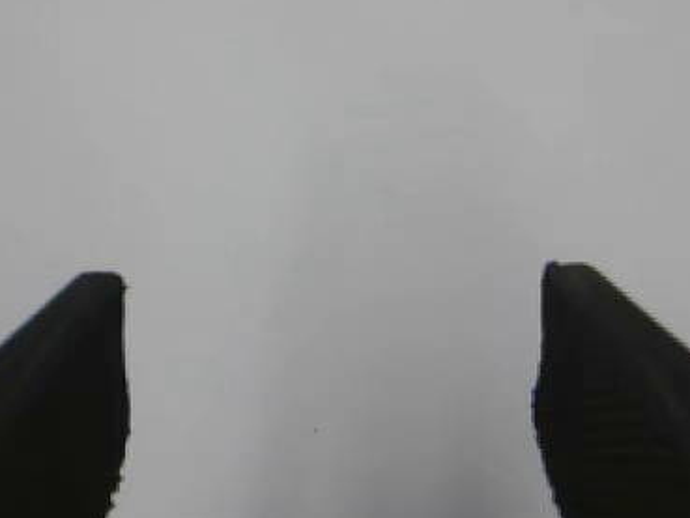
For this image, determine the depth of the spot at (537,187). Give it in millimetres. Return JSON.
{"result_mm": 400}
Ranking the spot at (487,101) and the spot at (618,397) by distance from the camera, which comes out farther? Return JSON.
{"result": "spot at (487,101)"}
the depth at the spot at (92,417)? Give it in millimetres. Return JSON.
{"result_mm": 106}
